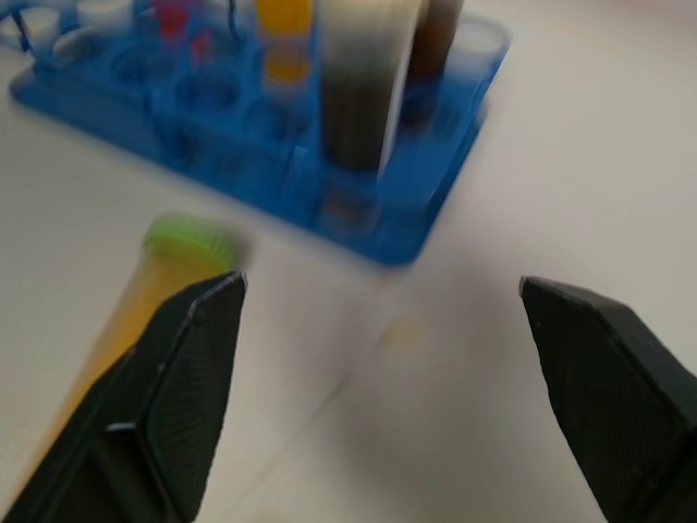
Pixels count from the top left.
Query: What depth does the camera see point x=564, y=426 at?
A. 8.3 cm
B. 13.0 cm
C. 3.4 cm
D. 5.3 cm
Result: A
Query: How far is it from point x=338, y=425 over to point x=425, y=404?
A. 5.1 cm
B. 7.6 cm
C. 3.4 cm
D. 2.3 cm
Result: C
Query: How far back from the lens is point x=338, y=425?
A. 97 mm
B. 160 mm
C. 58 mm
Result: B
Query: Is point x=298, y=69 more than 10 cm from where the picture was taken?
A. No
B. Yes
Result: B
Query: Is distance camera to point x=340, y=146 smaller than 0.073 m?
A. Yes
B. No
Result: B
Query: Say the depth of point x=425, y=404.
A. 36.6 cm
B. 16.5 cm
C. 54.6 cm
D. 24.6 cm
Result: B
